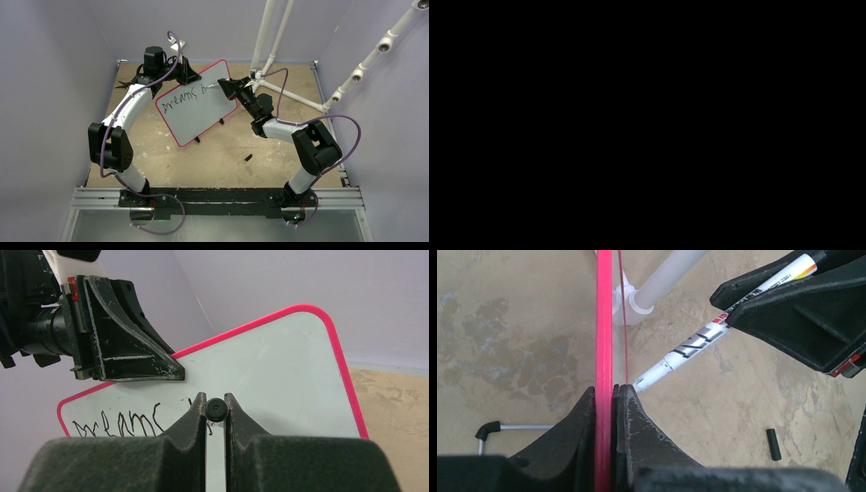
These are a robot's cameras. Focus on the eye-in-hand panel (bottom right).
[request] Estimate depth: the white-barrelled marker at (689, 348). [millimeters]
[reply] In camera coordinates, the white-barrelled marker at (689, 348) has a depth of 189 millimeters.
[request] Relative to the gripper, is the white-barrelled marker at (689, 348) on the left?
[reply] No.
